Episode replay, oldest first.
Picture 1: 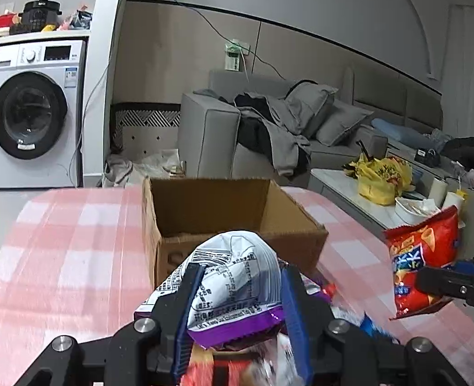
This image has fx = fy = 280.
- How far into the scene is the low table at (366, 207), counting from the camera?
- Around 1.39 metres
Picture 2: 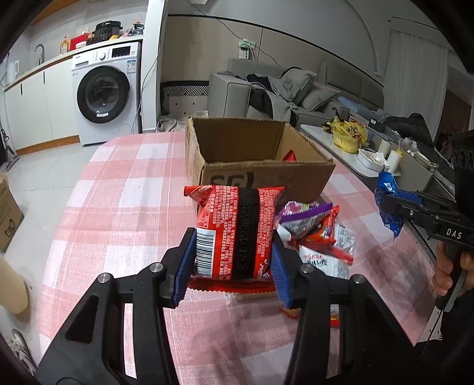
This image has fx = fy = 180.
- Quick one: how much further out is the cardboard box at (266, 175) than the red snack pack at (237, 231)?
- Around 0.21 metres
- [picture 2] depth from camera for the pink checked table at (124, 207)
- Around 0.36 metres
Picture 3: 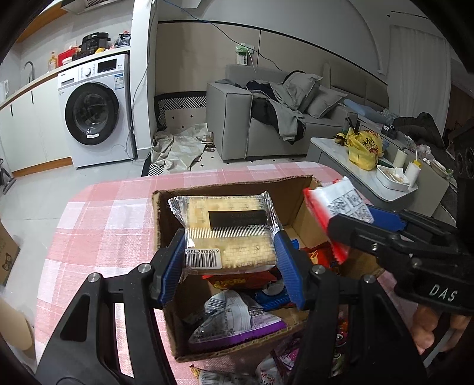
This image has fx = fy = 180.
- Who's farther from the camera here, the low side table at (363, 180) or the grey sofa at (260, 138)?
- The grey sofa
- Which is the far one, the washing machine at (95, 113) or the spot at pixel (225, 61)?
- The spot at pixel (225, 61)
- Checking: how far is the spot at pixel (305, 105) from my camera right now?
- Around 2.27 metres
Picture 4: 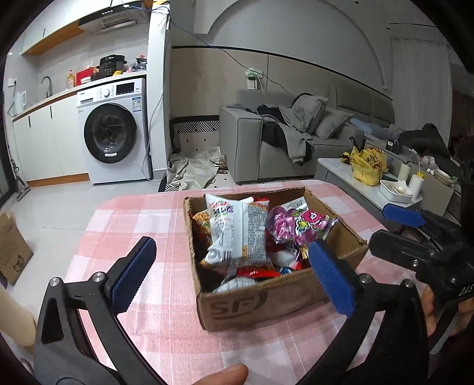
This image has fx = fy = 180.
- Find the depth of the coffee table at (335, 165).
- Around 1.39 metres
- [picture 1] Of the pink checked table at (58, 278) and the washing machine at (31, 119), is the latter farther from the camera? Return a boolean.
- True
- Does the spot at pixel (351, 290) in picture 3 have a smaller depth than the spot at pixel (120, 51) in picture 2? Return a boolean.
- True
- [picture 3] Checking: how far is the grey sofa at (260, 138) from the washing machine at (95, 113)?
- Around 1.77 metres
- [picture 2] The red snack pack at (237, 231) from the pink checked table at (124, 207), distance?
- Around 0.36 metres
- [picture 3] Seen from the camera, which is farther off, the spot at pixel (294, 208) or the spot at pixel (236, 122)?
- The spot at pixel (236, 122)
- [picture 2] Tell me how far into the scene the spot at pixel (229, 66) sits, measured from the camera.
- Around 2.36 metres
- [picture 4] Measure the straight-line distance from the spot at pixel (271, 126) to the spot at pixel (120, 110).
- Around 1.48 metres
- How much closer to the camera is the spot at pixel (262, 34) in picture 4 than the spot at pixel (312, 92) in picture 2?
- 0.40 metres
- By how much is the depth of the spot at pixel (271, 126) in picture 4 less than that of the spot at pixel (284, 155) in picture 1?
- 0.60 metres
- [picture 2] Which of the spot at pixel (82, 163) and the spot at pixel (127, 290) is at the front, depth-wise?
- The spot at pixel (127, 290)
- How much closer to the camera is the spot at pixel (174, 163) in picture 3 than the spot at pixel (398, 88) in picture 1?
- 2.05 metres
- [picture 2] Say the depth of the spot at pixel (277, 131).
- Around 0.51 metres
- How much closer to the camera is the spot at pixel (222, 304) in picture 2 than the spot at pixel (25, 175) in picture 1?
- 1.61 metres
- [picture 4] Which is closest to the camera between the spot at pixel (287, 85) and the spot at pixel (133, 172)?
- The spot at pixel (133, 172)
